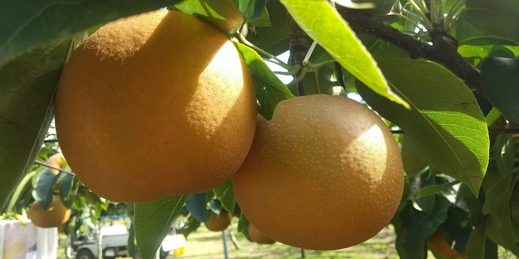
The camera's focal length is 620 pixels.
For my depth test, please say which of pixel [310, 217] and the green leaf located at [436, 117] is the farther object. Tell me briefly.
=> Probably the green leaf located at [436, 117].
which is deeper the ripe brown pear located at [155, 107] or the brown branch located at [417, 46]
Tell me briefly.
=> It would be the brown branch.
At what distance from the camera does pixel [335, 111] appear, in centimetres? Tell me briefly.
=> Around 33.6 cm.
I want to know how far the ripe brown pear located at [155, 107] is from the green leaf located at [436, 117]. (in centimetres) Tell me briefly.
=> They're about 19.6 cm apart.
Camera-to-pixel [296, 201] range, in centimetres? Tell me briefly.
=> Somewhere near 32.0 cm.
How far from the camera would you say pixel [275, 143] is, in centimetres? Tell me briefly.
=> Depth: 32.9 cm.
